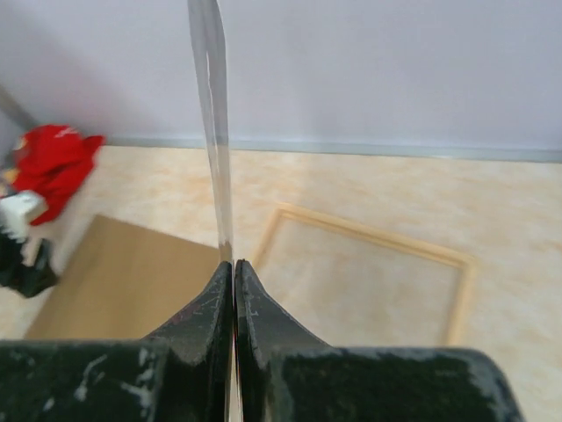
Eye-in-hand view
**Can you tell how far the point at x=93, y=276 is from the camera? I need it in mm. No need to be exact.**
693 millimetres.

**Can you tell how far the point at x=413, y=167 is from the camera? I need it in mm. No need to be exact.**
711 millimetres.

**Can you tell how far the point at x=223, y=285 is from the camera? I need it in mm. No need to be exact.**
110 millimetres.

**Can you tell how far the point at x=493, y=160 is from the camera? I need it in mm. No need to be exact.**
695 millimetres.

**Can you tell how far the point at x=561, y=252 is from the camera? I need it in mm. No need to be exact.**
603 millimetres.

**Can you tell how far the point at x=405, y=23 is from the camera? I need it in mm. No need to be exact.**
527 millimetres.

